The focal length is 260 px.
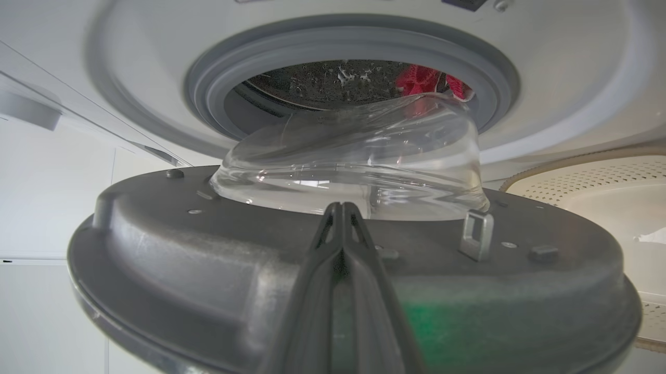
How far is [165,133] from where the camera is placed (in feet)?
1.01

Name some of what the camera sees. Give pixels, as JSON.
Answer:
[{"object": "glass bowl", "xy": [363, 156]}, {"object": "basket", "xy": [598, 197]}]

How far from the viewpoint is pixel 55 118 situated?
0.23 m

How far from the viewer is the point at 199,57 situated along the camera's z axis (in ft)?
0.50

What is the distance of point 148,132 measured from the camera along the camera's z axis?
0.974 feet

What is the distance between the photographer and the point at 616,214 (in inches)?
12.11

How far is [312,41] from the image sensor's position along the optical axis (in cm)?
12.3
